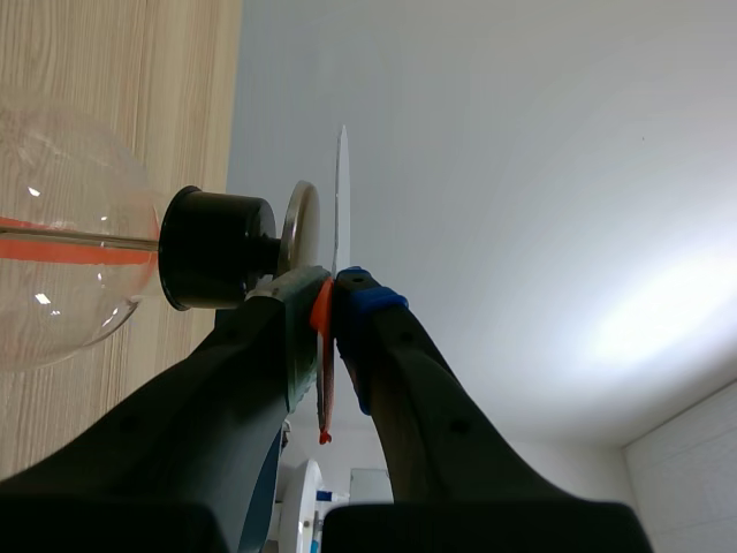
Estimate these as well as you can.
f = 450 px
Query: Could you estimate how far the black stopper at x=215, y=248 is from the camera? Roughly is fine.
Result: 13 cm.
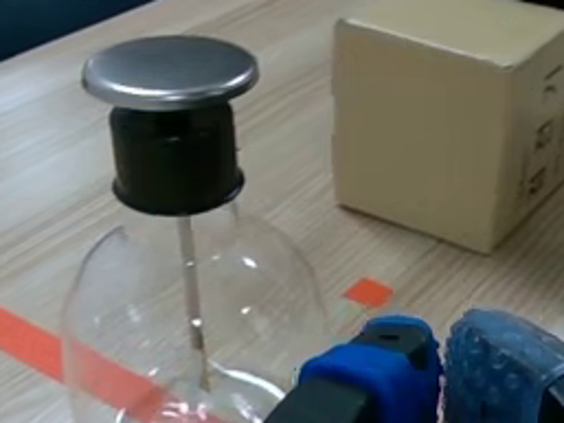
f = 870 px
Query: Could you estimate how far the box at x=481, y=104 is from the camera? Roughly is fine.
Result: 40 cm.
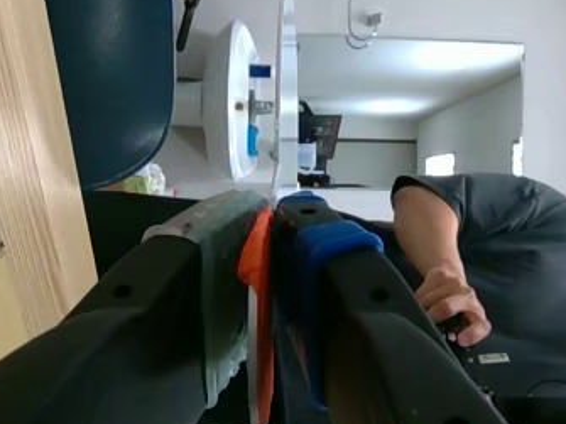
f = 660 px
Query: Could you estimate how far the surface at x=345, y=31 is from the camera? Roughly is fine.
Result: 256 cm.
